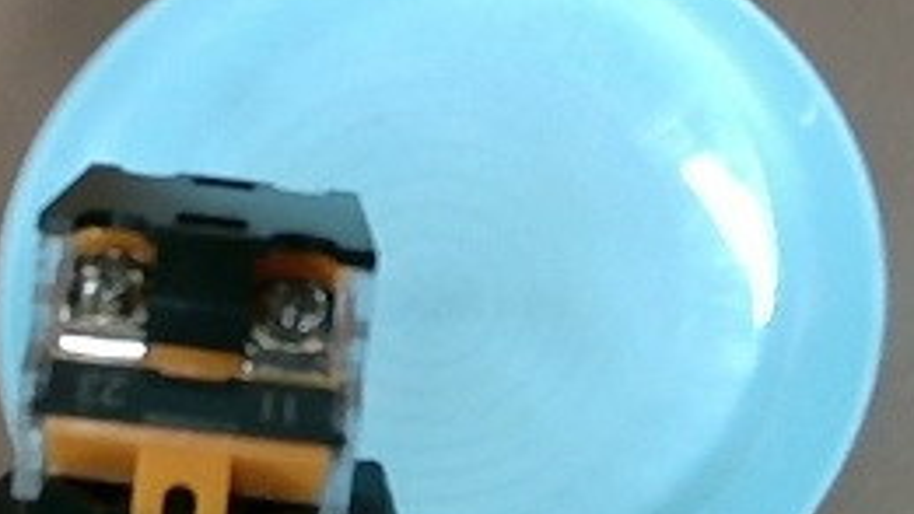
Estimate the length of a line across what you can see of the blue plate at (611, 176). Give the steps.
Actual size ≈ 18.1 cm
Opposite edges: (88, 60), (858, 421)
Size in pixels = sqrt((858 - 88)^2 + (421 - 60)^2) = 850 px
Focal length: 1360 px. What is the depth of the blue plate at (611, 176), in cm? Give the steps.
Distance = focal length * actual size / size in pixels = 1360 * 18.1 / 850 = 29.0 cm
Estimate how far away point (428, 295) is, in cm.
29.8
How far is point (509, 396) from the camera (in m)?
0.304
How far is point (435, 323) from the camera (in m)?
0.299
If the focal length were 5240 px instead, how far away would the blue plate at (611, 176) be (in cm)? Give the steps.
Distance = focal length * actual size / size in pixels = 5240 * 18.1 / 850 = 111.6 cm
